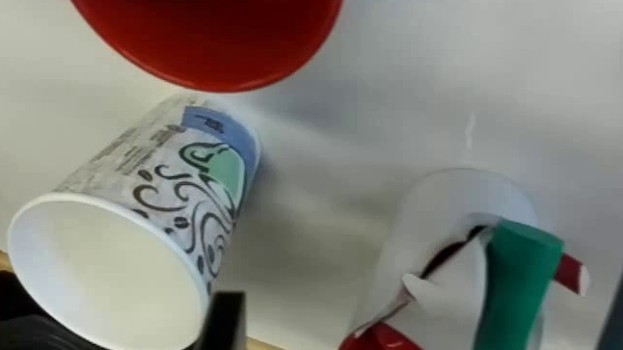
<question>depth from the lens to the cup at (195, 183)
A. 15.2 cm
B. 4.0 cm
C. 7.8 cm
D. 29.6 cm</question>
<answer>D</answer>
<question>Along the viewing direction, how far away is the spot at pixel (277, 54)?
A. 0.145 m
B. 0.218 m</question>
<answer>B</answer>
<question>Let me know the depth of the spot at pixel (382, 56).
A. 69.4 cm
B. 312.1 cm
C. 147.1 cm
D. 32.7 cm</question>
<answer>D</answer>
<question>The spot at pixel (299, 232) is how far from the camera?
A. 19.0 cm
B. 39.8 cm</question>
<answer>B</answer>
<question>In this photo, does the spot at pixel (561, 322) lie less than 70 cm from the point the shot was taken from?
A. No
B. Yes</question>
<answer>B</answer>
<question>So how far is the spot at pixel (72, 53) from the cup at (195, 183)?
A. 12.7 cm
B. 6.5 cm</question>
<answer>A</answer>
